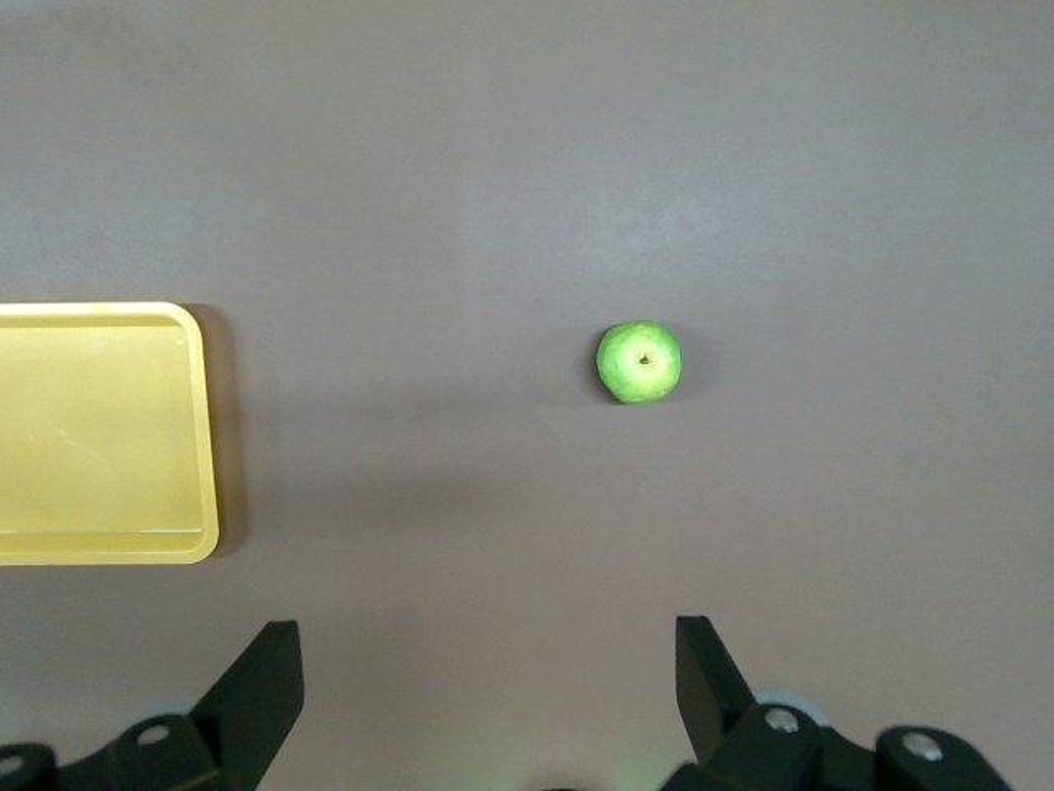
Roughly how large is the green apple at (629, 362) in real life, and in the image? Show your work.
True size ≈ 7.5 cm
Edges: (596, 362), (680, 362)
Apparent size = 680 - 596 = 84 px
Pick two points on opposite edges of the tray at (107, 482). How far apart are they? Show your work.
True size ≈ 26.1 cm
Edges: (109, 304), (109, 562)
Apparent size = 562 - 304 = 258 px
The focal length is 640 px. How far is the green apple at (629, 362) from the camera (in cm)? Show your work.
Depth = focal length · true size / apparent size = 640 · 7.5 / 84 = 57.1 cm
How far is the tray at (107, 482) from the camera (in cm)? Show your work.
Depth = focal length · true size / apparent size = 640 · 26.1 / 258 = 64.7 cm
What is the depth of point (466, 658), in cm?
68.4
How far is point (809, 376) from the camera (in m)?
0.631
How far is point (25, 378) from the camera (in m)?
0.642
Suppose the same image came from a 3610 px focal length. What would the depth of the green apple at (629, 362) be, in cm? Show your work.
Depth = focal length · true size / apparent size = 3610 · 7.5 / 84 = 322.3 cm
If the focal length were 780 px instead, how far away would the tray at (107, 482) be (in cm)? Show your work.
Depth = focal length · true size / apparent size = 780 · 26.1 / 258 = 78.9 cm
